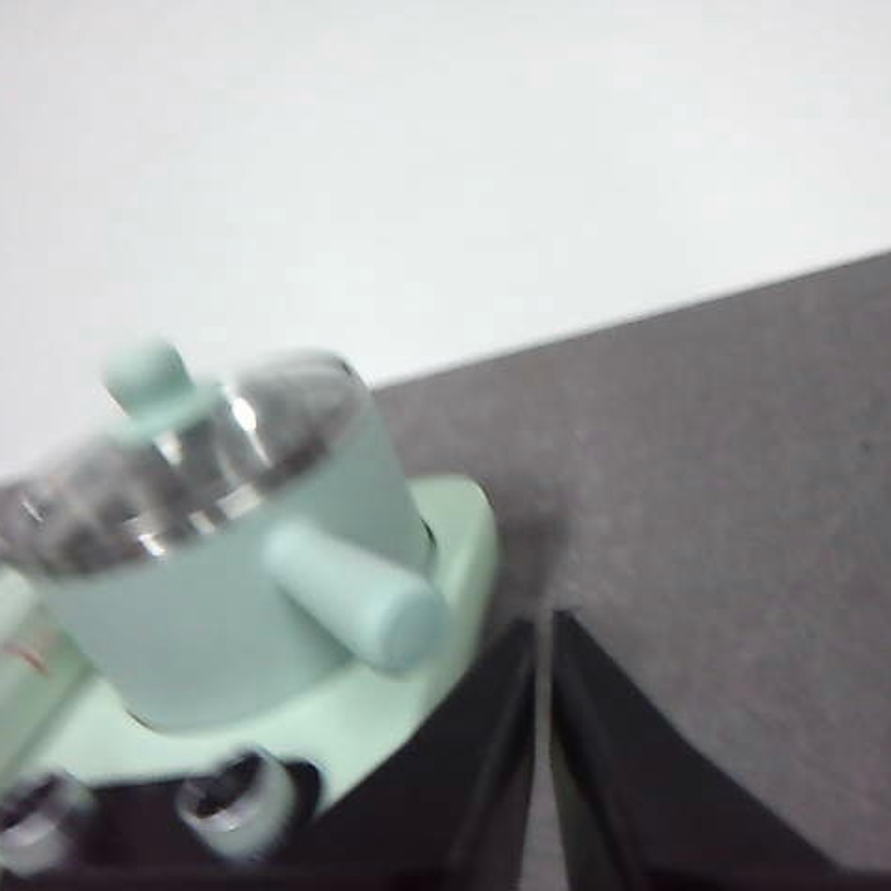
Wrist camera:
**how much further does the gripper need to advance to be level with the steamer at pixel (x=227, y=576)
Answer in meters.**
0.165 m.

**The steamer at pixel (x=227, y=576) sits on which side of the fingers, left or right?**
Left.

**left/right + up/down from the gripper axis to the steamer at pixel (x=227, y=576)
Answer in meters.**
0.114 m left, 0.085 m down.

